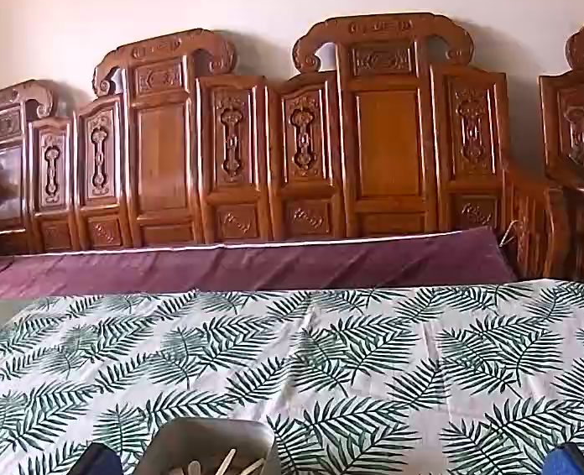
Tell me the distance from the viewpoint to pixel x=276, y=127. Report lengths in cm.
152.8 cm
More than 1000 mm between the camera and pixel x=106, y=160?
Yes
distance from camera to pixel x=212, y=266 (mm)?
1375 mm
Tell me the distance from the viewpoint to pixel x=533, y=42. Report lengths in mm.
1346 mm
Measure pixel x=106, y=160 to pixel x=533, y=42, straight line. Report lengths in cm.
140.7 cm
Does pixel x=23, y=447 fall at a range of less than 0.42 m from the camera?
No
